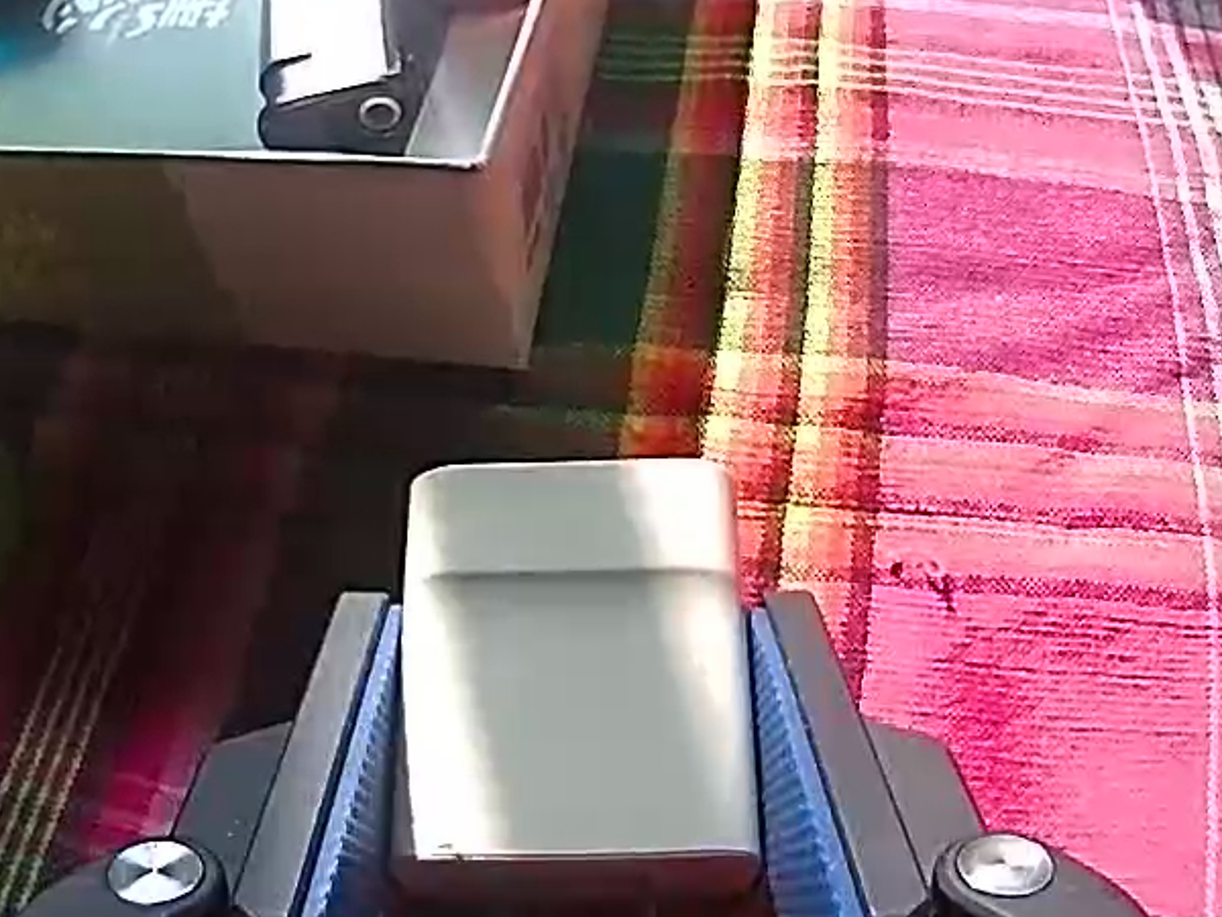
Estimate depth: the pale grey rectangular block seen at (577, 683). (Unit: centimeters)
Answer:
The pale grey rectangular block seen at (577, 683) sits about 10.9cm away.
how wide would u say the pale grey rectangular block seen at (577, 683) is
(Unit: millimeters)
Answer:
31mm or so.
